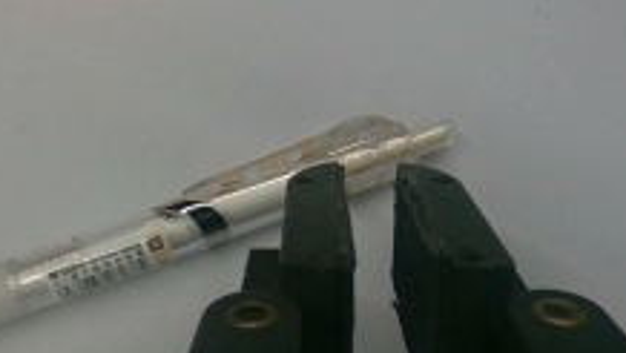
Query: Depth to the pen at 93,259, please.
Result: 12.3 cm
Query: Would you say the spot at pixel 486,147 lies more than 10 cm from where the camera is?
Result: yep
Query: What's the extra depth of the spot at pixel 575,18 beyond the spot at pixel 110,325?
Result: 3.4 cm
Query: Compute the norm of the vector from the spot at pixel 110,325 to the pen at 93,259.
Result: 1.5 cm
